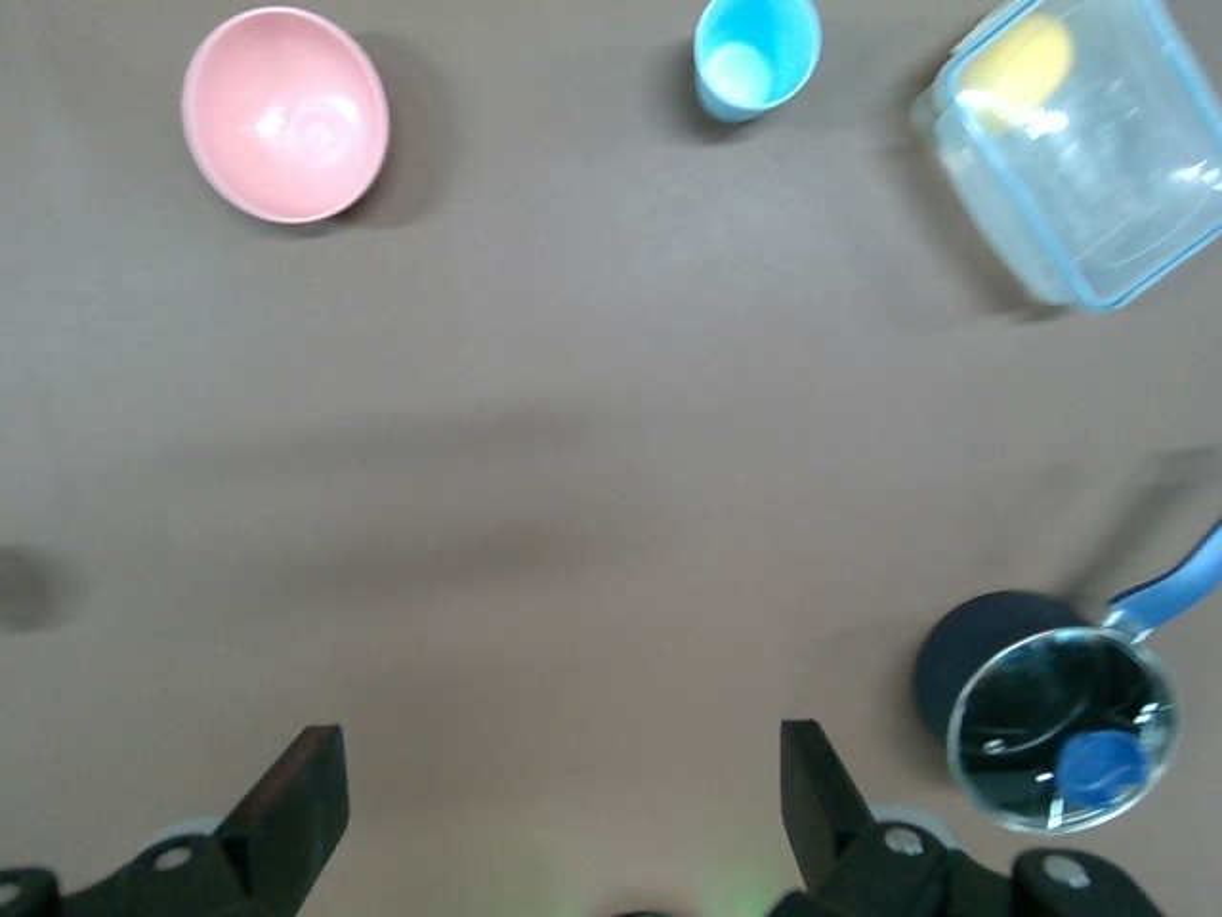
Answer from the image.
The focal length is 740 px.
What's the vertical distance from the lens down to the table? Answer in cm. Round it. It's 58 centimeters up.
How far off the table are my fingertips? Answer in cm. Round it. The tips are 43 centimeters up.
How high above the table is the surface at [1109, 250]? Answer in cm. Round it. Its height is 4 centimeters.
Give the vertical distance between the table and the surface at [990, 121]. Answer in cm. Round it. Its height is 6 centimeters.
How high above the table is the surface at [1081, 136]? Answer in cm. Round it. Its height is 4 centimeters.
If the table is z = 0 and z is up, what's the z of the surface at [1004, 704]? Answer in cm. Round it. It's 5 centimeters up.
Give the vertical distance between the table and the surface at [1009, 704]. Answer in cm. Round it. Its height is 5 centimeters.
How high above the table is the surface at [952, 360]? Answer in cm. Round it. Its height is 0 centimeters.
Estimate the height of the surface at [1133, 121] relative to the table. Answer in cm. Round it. Its height is 4 centimeters.
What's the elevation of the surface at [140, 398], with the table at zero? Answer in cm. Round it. It's 0 centimeters up.
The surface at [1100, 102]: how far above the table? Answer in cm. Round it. Its height is 4 centimeters.
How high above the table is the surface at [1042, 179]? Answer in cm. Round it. It's 5 centimeters up.
